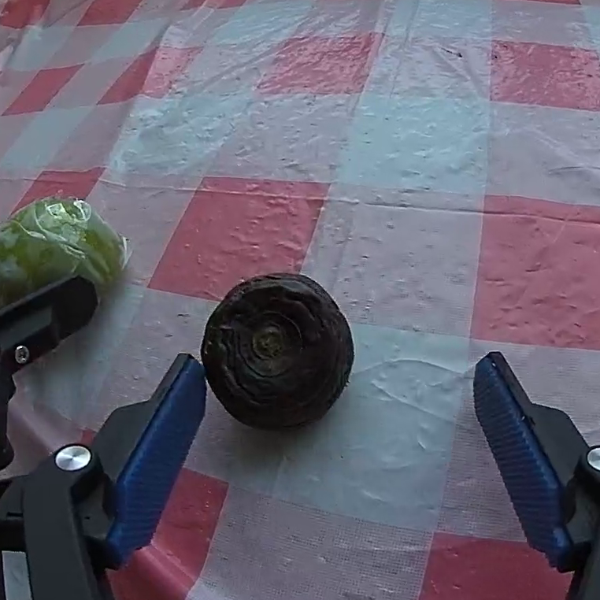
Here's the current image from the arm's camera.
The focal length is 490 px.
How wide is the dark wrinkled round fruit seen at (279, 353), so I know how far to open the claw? 39 mm
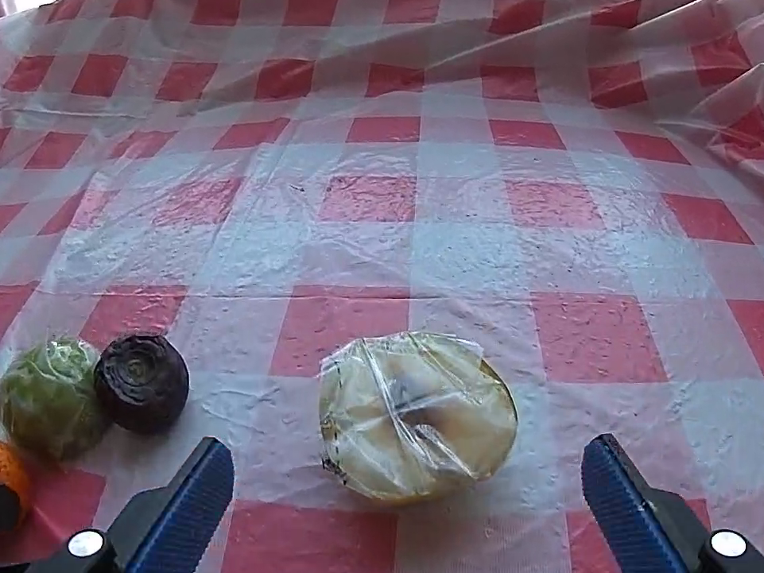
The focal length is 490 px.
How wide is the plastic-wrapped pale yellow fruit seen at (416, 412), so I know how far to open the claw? 60 mm
